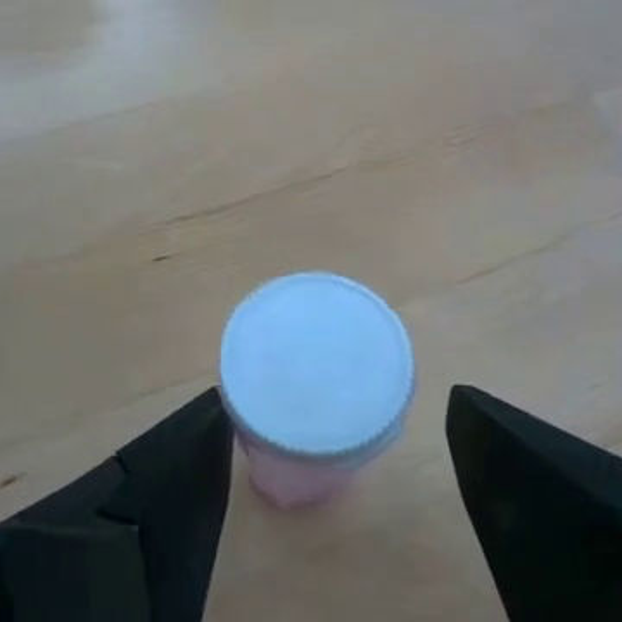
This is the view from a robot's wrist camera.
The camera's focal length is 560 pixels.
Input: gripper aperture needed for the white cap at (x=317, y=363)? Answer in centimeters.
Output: 2.5
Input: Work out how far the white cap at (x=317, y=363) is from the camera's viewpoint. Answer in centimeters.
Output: 7.4
